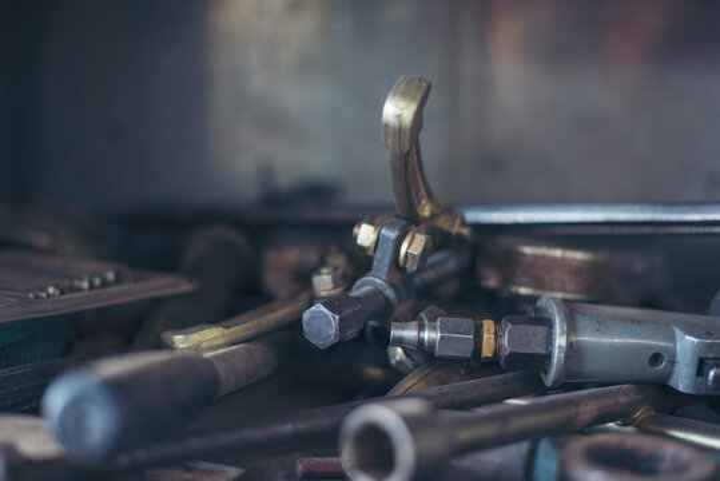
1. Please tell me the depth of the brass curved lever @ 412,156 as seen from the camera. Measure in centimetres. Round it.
Roughly 44 centimetres from the viewpoint.
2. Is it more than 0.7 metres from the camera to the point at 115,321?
no
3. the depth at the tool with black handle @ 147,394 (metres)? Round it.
Estimated at 0.32 metres.
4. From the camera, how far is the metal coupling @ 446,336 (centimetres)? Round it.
About 40 centimetres from the camera.
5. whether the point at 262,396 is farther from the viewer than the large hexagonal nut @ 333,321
yes
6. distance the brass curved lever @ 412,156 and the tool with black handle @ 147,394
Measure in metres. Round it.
Roughly 0.18 metres.
